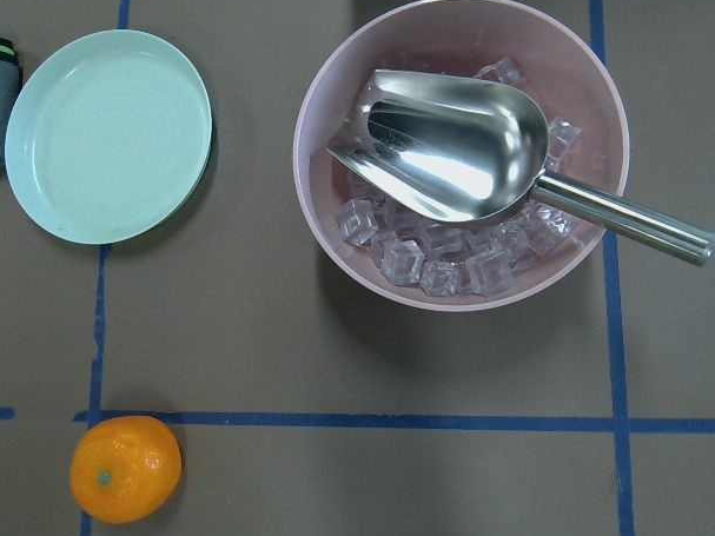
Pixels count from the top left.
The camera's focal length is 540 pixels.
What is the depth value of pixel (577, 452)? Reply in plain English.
0.383 metres or so.
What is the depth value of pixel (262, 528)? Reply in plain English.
0.408 metres or so.
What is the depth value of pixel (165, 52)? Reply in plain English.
0.465 metres or so.
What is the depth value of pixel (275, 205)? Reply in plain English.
0.443 metres or so.
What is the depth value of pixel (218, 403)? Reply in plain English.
0.427 metres or so.
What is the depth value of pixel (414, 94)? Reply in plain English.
0.363 metres or so.
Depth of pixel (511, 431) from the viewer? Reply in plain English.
That's 0.392 metres.
